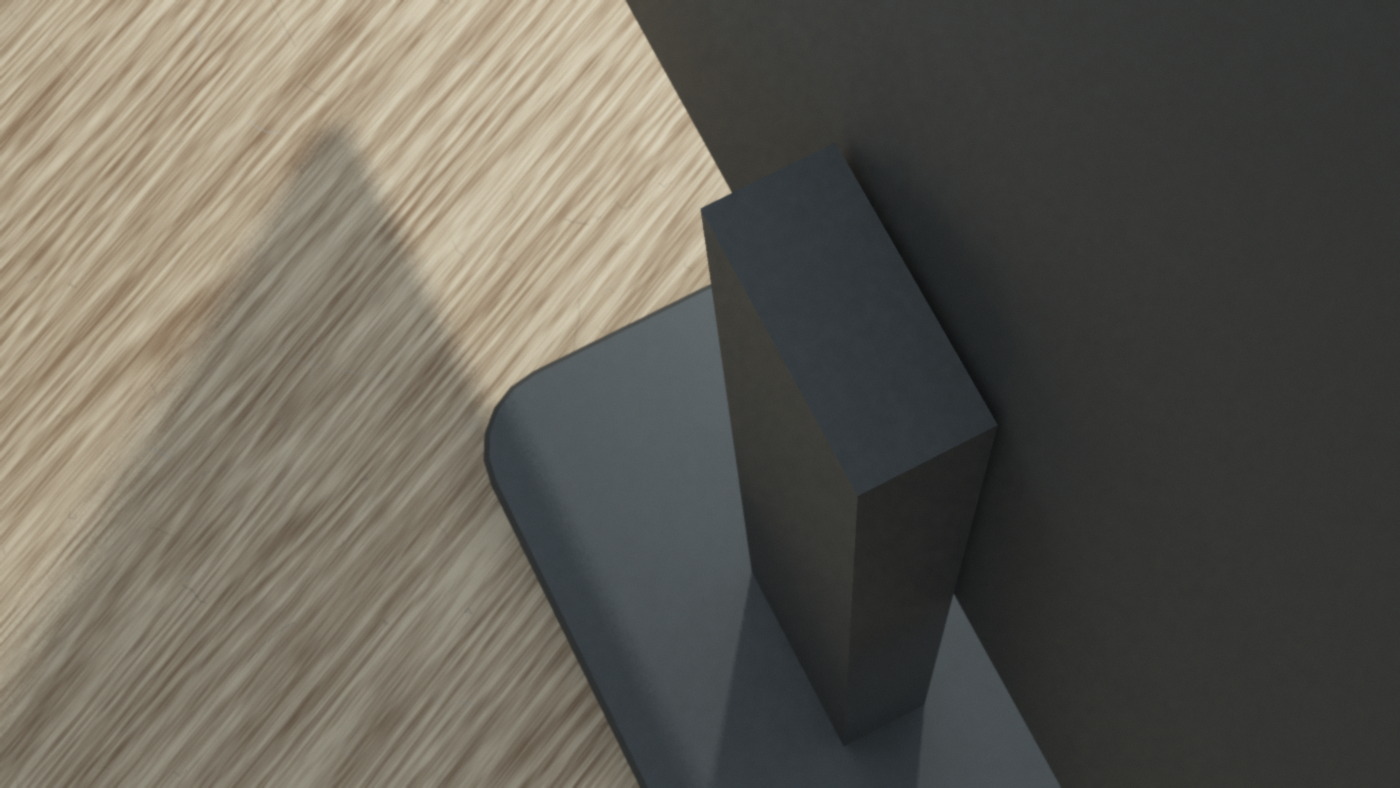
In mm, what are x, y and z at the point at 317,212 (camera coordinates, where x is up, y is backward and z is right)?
(55, -673, -116)

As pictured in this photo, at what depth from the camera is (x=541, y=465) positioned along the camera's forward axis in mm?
636

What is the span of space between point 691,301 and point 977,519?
244 millimetres

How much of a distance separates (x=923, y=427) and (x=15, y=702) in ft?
1.221

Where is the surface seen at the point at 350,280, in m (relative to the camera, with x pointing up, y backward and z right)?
(0.034, -0.666, -0.105)

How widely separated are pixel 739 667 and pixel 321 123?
8.41 inches

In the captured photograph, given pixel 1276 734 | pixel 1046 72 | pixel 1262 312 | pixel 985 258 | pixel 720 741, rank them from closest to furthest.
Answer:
pixel 1262 312
pixel 1046 72
pixel 1276 734
pixel 985 258
pixel 720 741

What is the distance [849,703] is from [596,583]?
108 millimetres

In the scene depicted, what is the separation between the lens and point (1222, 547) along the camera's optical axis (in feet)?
0.889

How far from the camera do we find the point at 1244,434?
0.243 m

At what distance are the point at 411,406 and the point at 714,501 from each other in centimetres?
9.6

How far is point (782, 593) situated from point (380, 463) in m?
0.146

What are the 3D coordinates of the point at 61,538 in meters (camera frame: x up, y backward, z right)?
(-0.042, -0.647, -0.186)

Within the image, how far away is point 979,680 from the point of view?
2.003 ft

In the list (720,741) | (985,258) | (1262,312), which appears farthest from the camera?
(720,741)

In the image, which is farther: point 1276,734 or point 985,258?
point 985,258

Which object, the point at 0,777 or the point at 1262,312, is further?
the point at 0,777

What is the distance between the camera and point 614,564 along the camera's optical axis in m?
0.626

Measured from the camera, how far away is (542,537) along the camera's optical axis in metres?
0.629

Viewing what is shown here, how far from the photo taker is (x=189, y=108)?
0.686 metres

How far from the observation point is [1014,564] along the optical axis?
1.317 feet

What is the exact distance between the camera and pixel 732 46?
1.392ft
